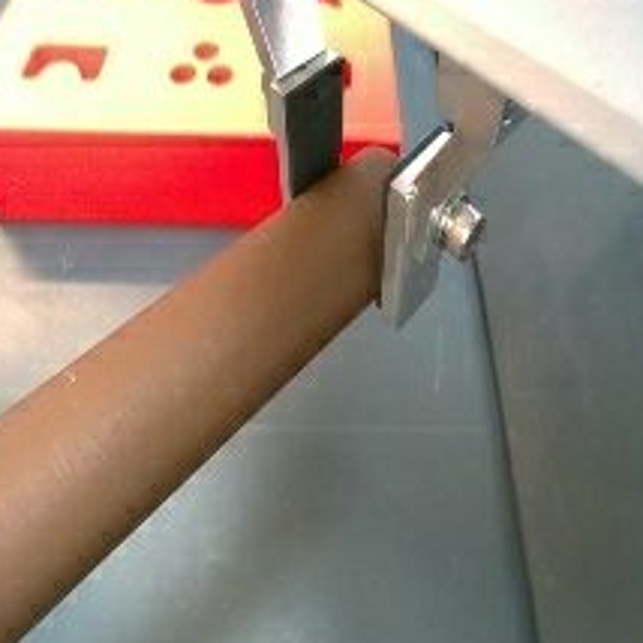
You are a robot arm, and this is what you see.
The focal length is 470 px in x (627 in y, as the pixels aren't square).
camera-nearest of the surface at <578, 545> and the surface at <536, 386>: surface at <578, 545>
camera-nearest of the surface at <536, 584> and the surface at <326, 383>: surface at <536, 584>
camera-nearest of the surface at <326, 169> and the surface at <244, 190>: surface at <326, 169>
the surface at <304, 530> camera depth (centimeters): 20.0
